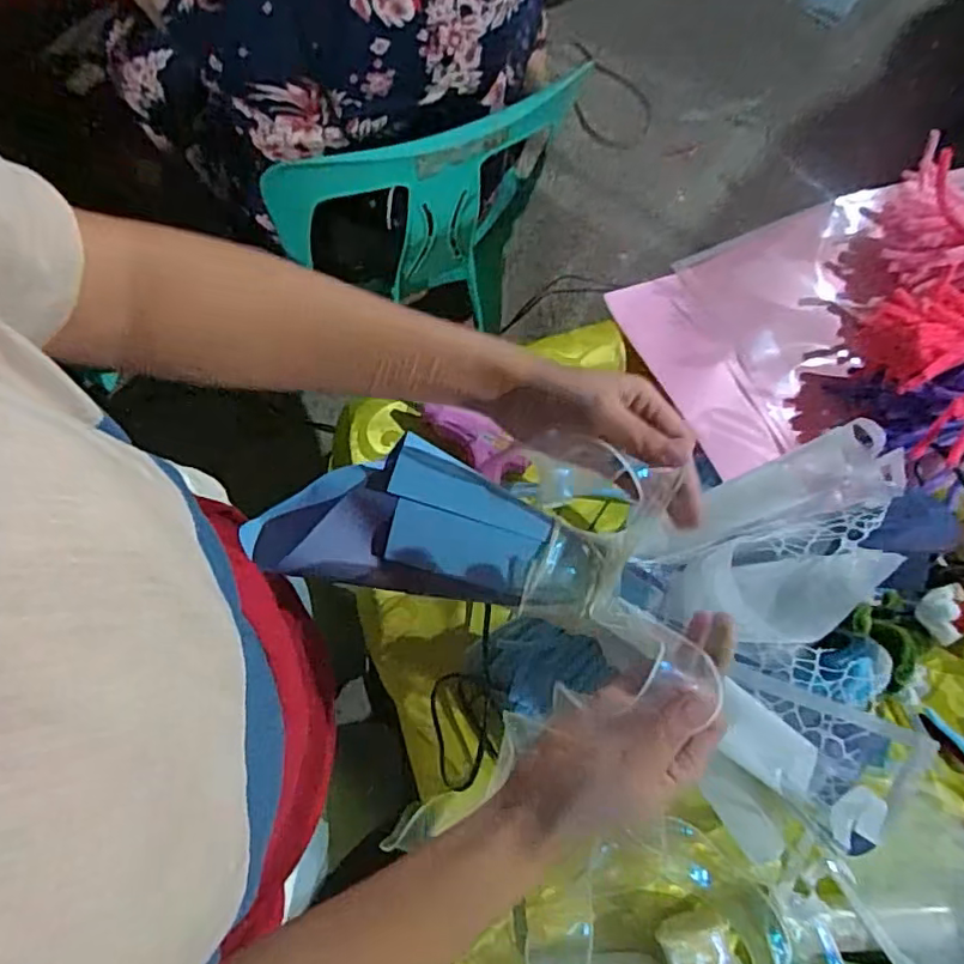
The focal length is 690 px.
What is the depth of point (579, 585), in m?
0.386
